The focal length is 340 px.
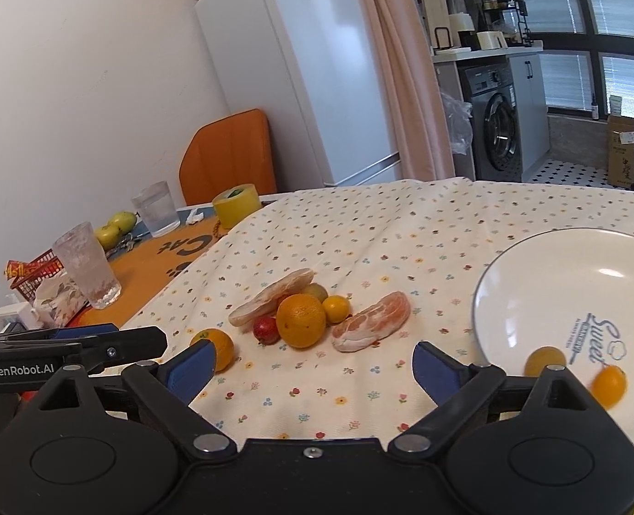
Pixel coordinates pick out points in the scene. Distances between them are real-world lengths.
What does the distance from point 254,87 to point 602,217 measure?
110.5 centimetres

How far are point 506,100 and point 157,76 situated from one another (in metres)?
1.761

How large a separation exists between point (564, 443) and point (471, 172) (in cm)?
169.5

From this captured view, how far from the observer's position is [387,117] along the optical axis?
1.131 meters

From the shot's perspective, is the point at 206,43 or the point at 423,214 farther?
the point at 206,43

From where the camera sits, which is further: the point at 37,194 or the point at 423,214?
the point at 37,194

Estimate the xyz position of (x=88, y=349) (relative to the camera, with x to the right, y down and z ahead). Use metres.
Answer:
(-0.115, 0.046, 0.139)

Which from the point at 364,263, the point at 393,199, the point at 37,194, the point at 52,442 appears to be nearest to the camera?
the point at 52,442

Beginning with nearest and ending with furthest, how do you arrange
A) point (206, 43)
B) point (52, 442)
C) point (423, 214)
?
point (52, 442), point (423, 214), point (206, 43)

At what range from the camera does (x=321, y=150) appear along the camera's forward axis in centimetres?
101.5

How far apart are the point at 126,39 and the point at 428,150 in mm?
1256

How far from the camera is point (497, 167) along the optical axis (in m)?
1.620

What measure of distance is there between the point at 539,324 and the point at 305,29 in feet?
3.256

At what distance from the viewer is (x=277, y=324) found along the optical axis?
0.275 m

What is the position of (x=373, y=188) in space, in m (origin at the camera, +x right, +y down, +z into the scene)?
(0.091, -0.111, 0.540)

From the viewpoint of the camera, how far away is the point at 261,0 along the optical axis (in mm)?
804

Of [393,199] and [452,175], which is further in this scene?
[452,175]

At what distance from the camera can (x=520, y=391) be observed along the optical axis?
0.075 m

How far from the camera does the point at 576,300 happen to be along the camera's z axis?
0.213m

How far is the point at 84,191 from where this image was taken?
1042 mm

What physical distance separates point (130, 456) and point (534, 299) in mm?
270

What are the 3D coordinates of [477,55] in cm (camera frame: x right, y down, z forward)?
(77.5, -97.5, 130.4)

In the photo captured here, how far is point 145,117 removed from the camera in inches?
44.49
